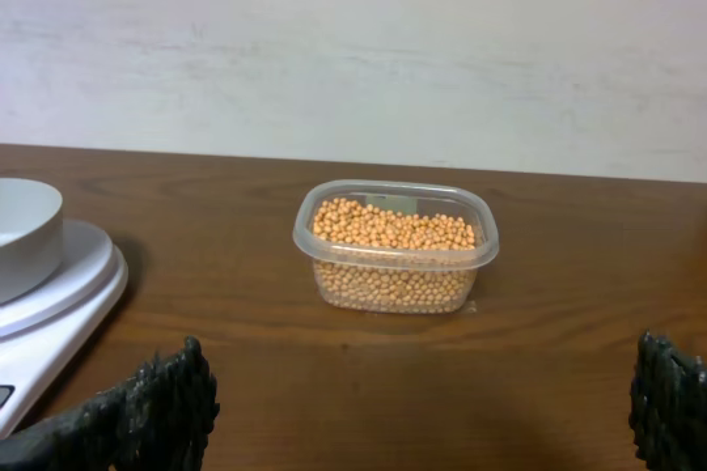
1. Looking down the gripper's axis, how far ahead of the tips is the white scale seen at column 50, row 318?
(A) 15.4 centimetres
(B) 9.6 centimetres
(A)
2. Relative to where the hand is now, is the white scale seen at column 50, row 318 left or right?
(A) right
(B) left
(B)
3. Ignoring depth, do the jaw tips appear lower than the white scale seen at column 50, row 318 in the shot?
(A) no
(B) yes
(B)
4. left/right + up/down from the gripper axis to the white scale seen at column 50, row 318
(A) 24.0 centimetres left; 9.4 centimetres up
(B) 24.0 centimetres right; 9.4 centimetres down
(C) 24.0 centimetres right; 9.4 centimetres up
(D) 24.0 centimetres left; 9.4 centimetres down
(D)
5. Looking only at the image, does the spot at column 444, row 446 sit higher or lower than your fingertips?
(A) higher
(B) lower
(B)
